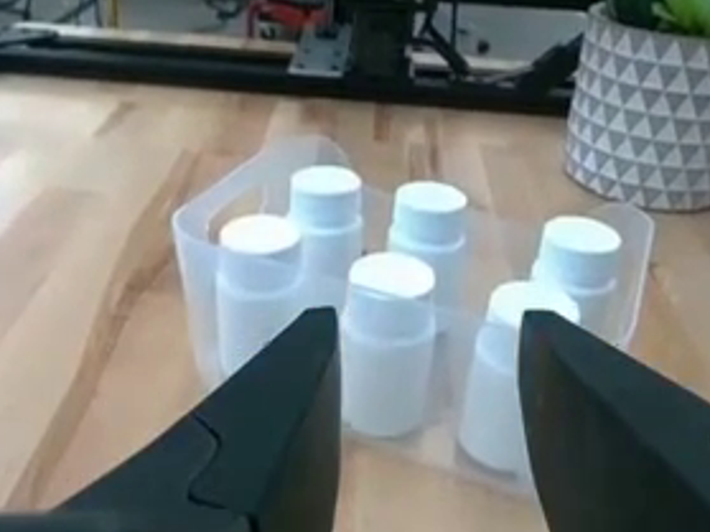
what is distance of the point at <92, 146> to the camera
Reply in plain English.
Answer:
Close to 65.0 cm.
In this image, which is closer: the bin at <194, 255> or the point at <110, 98>? Reply in plain English.
Answer:
The bin at <194, 255> is nearer the lens.
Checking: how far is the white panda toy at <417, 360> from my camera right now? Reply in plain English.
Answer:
I can't tell, because I don't see any white panda toy.
